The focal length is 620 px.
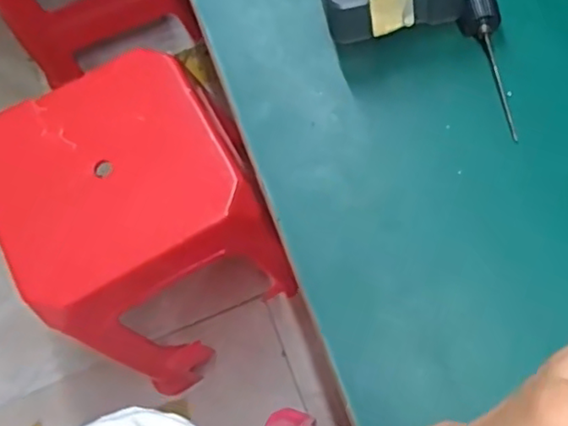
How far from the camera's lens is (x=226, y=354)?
1.218 metres

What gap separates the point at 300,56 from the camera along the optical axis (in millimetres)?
546

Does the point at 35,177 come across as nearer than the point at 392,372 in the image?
No

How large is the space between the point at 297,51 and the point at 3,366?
993 millimetres

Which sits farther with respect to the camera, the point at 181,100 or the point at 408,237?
the point at 181,100

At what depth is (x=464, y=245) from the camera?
51.8 centimetres

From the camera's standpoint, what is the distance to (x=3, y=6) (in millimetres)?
1267

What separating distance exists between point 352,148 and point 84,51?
3.411 ft

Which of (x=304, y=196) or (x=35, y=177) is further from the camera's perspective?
(x=35, y=177)

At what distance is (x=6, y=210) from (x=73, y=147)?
0.364 ft

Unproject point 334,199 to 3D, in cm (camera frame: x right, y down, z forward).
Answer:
(4.6, -1.2, 53.2)

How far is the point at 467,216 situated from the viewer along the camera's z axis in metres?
0.519

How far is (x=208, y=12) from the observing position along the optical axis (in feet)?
1.887

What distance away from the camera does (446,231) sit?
523 millimetres

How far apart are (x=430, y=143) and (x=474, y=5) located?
123 mm

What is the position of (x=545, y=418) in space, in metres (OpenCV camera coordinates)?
(0.090, 0.071, 0.201)

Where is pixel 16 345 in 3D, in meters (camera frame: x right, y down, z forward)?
(-0.473, 0.241, 1.291)

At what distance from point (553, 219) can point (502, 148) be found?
76 millimetres

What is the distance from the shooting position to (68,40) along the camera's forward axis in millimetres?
1385

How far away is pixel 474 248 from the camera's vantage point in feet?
1.689

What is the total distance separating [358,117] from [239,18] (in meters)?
0.142
